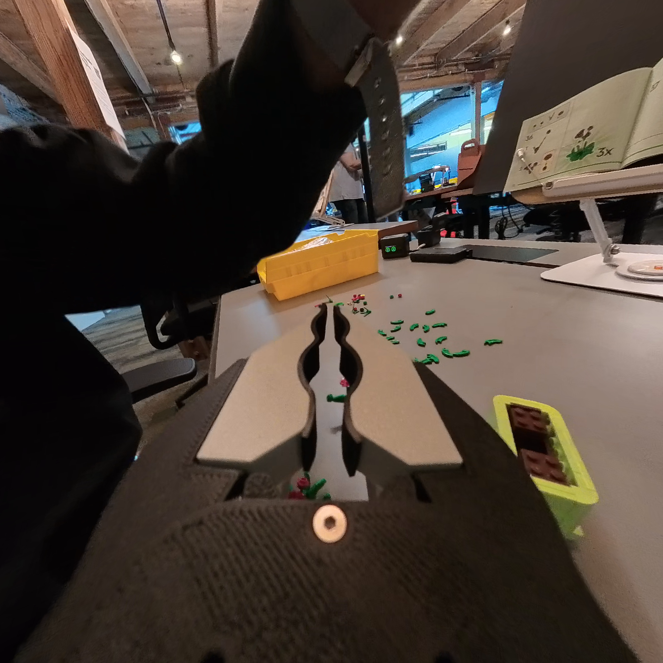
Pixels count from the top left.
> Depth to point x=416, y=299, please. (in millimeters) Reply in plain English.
The distance between the lens and point x=416, y=299 is 484 mm.
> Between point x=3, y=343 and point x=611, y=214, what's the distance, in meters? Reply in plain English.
A string stretched from point x=3, y=343 to point x=611, y=214 would measure 2.621 m.
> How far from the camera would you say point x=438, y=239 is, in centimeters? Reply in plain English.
In camera coordinates, point x=438, y=239 has a depth of 86.6 cm.
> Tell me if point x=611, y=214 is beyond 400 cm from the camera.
nope
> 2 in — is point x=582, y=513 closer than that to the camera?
nope
